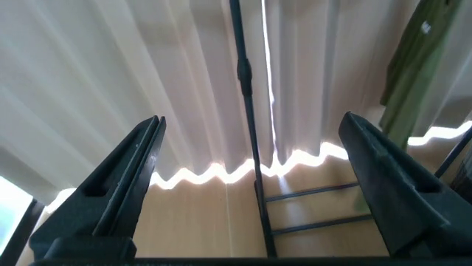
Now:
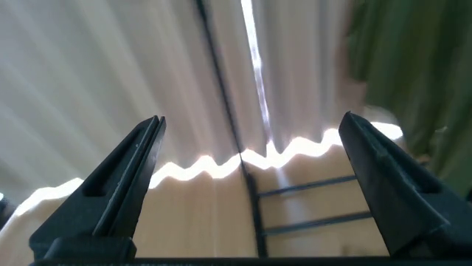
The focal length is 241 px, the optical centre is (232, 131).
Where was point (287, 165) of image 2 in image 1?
[291, 173]
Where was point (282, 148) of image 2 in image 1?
[286, 159]
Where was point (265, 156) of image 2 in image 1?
[270, 166]
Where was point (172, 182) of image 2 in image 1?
[188, 185]
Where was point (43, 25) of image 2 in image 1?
[92, 66]
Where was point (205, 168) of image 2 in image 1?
[216, 173]
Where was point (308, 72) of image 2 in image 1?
[315, 103]
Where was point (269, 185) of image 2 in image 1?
[274, 191]
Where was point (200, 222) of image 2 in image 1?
[215, 222]
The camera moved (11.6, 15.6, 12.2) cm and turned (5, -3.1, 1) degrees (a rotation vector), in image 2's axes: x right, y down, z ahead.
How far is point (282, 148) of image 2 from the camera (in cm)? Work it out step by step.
Same point in image 1: (286, 159)
Lens distortion: small
Without the rotation = (286, 159) rotated by (-5, 3.1, -1) degrees = (301, 180)
Disparity in y = 180 - 148 = 32 px
Pixels from centre = 180 - 131 = 49 px
Depth = (focal length * move down - pixels from centre * move ahead) / disparity = (241 * 15.6 - 49 * 12.2) / 32 = (3759.6 - 597.8) / 32 = 3161.8 / 32 = 98.8 cm
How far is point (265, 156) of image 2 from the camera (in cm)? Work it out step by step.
Same point in image 1: (270, 166)
Lens distortion: small
Without the rotation = (270, 166) rotated by (-5, 3.1, -1) degrees = (285, 187)
Disparity in y = 187 - 156 = 31 px
Pixels from centre = 187 - 131 = 56 px
Depth = (focal length * move down - pixels from centre * move ahead) / disparity = (241 * 15.6 - 56 * 12.2) / 31 = (3759.6 - 683.2) / 31 = 3076.4 / 31 = 99.2 cm
